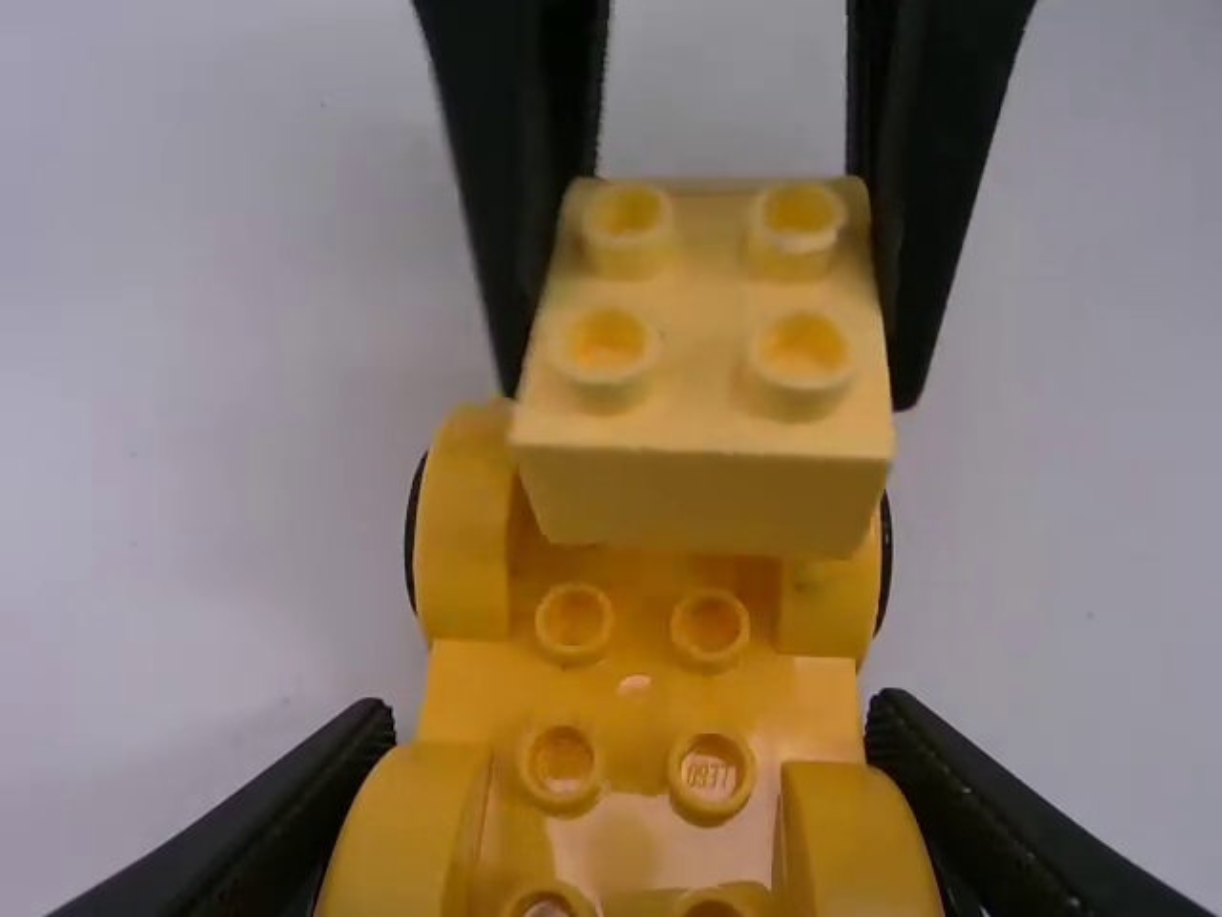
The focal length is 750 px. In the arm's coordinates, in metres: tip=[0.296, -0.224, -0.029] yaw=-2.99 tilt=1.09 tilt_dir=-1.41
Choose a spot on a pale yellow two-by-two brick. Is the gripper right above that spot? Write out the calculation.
Pale yellow two-by-two brick: pixel (703, 459)
Going straight down, the gripper lands at: (631, 736)
Error right in the image ≈ 0.006 m
Error up in the image ≈ 0.009 m
Image right, in the arm's axes = (cos(yaw), sin(yaw)) = (cos(-2.99), sin(-2.99)) = (-0.989, -0.151)
Image up, in the arm's axes = (-sin(yaw), cos(yaw)) = (0.151, -0.989)
Move = error right × image right + error up × image up = 0.006 × (-0.989, -0.151) + 0.009 × (0.151, -0.989) = (-0.005, -0.010) m
New position = tip + move = (0.296, -0.224) + (-0.005, -0.010) = (0.291, -0.234) m
Distance to move = √((-0.005)² + (-0.010)²) = 0.011 m
Lined up (within 0.02 m)? 0.011 < 0.02, so yes
